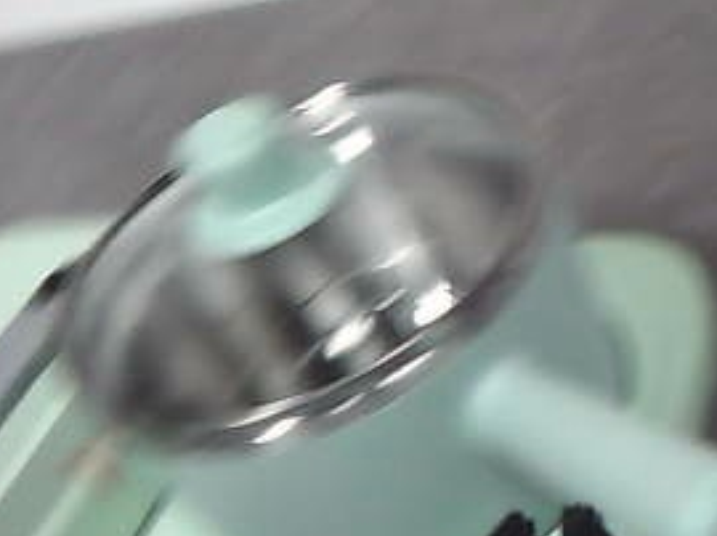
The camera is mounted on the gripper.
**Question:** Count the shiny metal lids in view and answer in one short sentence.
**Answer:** There is one shiny metal lid.

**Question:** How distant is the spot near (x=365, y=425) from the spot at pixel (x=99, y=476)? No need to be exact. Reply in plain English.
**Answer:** Roughly 6 inches.

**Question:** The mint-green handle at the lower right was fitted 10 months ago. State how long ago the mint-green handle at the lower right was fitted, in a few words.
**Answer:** 10 months ago

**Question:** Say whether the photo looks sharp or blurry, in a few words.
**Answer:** It looks blurry.

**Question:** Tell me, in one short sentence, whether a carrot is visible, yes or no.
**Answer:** No, there is no carrot visible.

